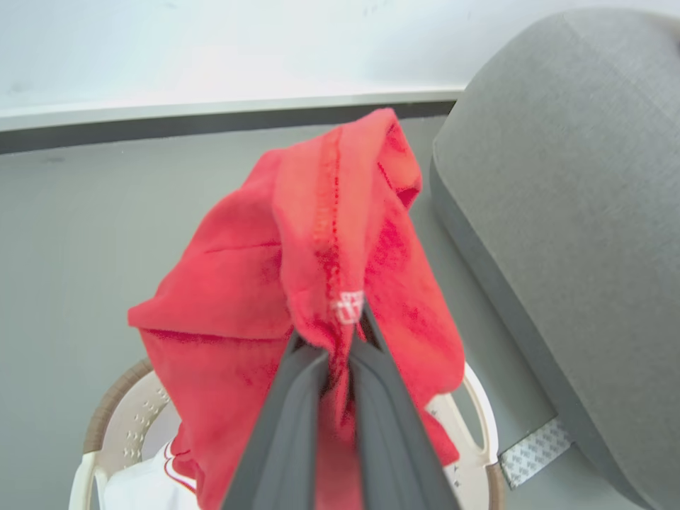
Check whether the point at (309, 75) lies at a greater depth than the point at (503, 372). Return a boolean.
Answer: True
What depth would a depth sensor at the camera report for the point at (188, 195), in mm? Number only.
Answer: 513
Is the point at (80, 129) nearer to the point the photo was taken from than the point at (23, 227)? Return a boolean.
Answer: False
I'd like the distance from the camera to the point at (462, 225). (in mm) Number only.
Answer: 503
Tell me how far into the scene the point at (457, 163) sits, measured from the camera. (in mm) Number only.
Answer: 478
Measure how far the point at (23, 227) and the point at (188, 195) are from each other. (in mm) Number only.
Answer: 209
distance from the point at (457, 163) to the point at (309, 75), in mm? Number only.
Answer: 293
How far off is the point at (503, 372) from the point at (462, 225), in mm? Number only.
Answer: 220
